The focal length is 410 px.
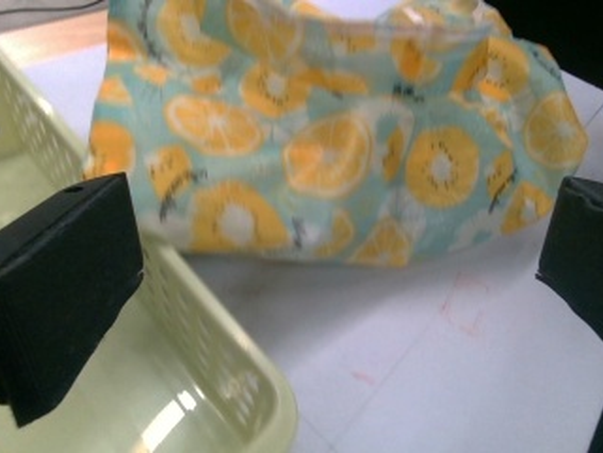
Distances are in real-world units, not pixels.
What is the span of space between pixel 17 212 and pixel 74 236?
248 millimetres

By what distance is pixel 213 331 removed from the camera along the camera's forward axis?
16.7 centimetres

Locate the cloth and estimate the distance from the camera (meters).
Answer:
(328,142), 0.234 meters

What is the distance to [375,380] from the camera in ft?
0.781

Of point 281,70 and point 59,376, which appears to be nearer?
point 59,376

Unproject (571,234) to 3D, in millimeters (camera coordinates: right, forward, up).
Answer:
(53, 78, -2)

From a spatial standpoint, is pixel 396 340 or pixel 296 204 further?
pixel 396 340

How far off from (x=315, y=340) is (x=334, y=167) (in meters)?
0.104

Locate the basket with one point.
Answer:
[10,104]

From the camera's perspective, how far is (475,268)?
30.0cm

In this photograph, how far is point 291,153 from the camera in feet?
0.745

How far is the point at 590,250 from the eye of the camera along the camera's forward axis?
0.242 feet

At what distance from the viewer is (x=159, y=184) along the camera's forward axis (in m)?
0.188

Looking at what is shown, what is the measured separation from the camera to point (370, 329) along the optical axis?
0.257m

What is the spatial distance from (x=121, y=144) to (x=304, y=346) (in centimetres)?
14.8

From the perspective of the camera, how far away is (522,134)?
0.941ft

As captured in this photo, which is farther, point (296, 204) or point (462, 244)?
point (462, 244)

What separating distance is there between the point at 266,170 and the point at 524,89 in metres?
0.198

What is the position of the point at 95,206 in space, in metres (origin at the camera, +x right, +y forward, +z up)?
(-0.036, 0.073, 0.003)
